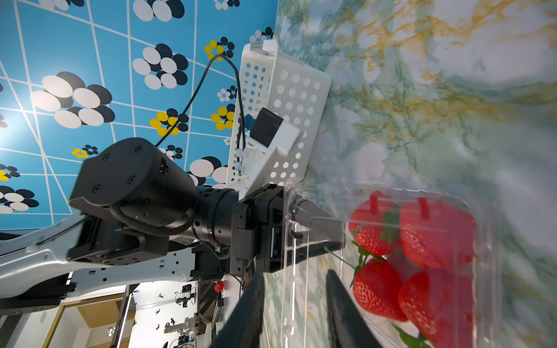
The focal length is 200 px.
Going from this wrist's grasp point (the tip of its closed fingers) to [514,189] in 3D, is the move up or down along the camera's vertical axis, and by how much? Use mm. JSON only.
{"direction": "up", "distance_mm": 41}

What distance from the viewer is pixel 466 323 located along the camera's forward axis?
0.366 feet

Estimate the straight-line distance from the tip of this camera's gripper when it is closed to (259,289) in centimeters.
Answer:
2.0

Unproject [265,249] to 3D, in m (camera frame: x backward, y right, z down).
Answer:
(-0.186, -0.022, 0.071)

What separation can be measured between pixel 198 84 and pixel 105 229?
1.417 ft

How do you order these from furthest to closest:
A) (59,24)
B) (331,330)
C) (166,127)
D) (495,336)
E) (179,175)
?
(166,127) > (59,24) > (179,175) > (495,336) > (331,330)

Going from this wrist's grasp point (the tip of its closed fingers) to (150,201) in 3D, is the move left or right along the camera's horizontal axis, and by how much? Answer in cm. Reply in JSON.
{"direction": "left", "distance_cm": 11.5}

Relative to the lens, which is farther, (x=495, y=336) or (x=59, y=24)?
(x=59, y=24)

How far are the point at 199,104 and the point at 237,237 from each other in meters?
0.497

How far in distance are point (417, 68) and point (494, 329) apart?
16.7cm

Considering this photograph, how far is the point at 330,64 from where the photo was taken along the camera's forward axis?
0.846 ft

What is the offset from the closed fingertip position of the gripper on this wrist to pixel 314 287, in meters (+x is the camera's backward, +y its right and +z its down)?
(-0.163, 0.033, 0.094)

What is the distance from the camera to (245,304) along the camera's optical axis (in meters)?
0.071

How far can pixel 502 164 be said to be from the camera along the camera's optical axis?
4.29 inches

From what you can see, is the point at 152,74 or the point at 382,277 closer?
the point at 382,277

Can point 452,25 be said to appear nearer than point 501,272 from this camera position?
No

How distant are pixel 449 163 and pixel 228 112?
576 millimetres

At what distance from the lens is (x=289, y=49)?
0.376 m

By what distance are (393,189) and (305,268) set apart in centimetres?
17.7

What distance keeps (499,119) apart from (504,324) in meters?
0.105

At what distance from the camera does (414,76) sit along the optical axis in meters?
0.157

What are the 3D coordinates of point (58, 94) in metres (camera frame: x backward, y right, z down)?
(-0.452, -0.537, -0.164)

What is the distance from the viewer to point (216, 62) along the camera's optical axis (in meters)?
0.512

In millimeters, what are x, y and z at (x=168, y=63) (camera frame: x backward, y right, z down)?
(-479, -298, -246)

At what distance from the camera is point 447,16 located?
138 mm

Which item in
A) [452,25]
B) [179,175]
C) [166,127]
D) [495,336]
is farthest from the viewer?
[166,127]

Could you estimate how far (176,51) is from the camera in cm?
46.9
